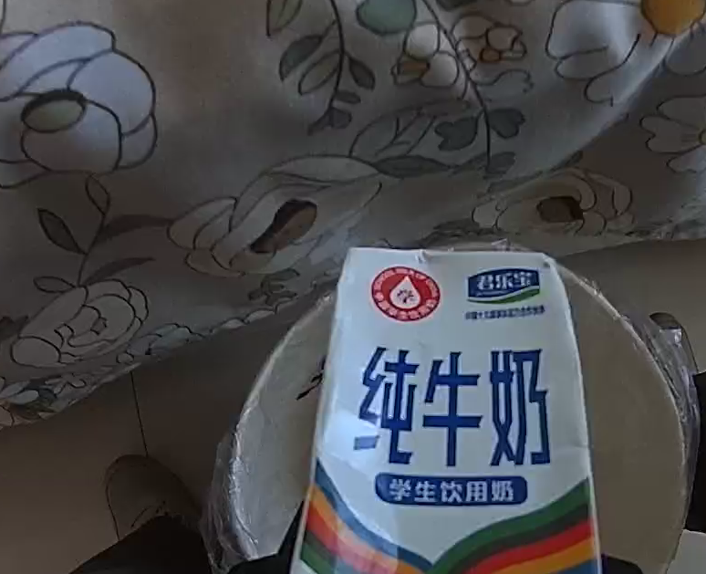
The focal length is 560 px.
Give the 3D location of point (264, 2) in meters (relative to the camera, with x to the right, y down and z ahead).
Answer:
(-0.023, -0.067, 0.118)

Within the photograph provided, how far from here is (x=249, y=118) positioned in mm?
141

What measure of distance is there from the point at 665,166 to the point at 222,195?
7.38 inches

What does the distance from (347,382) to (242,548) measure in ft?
0.63

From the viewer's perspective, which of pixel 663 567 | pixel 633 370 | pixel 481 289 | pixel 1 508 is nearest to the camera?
pixel 481 289

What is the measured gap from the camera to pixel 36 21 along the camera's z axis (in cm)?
10.6

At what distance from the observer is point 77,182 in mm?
139

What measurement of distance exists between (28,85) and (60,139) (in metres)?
0.02

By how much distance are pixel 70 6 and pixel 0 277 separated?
0.09 metres

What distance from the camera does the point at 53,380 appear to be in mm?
250

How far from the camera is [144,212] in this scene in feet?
0.53

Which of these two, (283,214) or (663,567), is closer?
(283,214)

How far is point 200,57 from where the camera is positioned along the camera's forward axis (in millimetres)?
124

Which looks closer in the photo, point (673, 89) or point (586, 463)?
point (586, 463)

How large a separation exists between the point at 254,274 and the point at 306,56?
0.12 meters

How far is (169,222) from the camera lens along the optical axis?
0.17m

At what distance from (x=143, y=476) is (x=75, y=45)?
0.50 meters

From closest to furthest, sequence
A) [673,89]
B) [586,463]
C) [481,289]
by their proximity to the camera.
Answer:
[586,463] → [481,289] → [673,89]

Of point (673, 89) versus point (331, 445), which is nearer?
point (331, 445)

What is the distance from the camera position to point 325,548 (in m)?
0.07

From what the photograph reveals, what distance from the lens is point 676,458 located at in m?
0.26

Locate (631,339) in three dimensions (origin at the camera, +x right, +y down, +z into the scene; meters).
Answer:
(0.157, 0.027, 0.288)

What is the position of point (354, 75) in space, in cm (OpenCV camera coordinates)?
(-0.1, -5.5, 13.8)
